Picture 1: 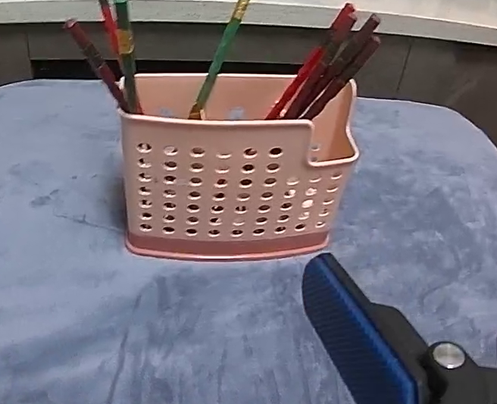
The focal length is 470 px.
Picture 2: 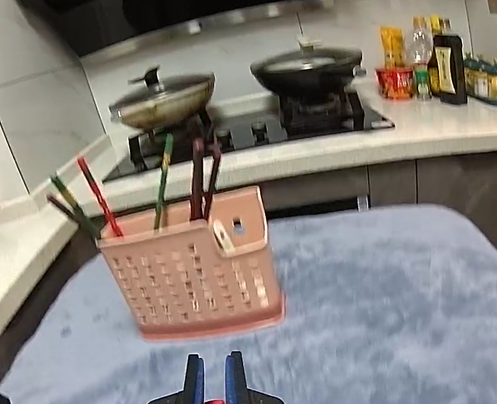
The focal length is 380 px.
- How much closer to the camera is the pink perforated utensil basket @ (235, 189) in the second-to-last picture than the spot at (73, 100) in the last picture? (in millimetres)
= 838
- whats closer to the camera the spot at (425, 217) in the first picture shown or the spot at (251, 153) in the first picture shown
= spot at (251, 153) in the first picture shown
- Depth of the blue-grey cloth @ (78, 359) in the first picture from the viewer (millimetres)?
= 318
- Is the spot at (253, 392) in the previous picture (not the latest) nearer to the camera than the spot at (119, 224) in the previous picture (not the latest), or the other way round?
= spot at (253, 392) in the previous picture (not the latest)
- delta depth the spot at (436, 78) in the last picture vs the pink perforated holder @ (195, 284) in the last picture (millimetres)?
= 669
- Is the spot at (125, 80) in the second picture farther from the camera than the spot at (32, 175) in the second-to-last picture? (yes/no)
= Yes
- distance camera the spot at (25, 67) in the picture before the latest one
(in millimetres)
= 720
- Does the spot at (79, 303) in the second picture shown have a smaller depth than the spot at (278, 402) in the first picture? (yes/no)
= No
